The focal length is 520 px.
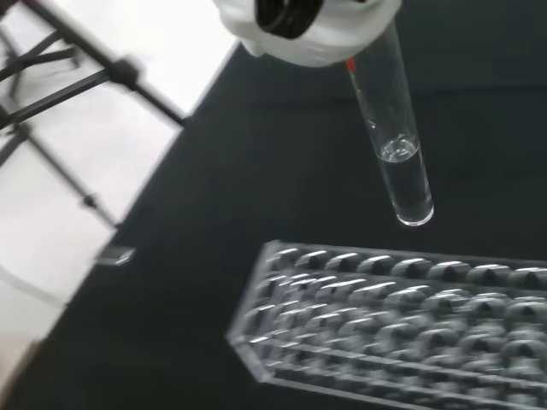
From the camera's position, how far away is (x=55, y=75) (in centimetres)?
230.8

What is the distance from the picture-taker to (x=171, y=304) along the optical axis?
1.590ft

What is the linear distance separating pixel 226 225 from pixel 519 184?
0.276 meters

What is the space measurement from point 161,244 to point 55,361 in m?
0.145

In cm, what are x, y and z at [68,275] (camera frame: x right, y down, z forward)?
(-62.2, 21.0, 158.1)

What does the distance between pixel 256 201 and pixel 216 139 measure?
135mm

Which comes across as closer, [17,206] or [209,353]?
[209,353]

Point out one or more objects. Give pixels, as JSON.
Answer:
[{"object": "test tube", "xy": [395, 149]}]

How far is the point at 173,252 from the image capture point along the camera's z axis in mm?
531

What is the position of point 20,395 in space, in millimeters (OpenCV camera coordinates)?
(-226, 168, 466)

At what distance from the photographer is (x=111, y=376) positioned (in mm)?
450

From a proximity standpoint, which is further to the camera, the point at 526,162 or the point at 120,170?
the point at 120,170

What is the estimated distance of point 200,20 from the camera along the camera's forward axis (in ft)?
7.063

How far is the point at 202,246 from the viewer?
1.719 feet

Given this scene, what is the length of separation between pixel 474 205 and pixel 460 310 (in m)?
0.109

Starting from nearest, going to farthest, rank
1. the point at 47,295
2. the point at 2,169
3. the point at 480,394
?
1. the point at 480,394
2. the point at 47,295
3. the point at 2,169

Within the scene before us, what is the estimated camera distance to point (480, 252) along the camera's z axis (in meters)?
0.424

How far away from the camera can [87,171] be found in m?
1.888
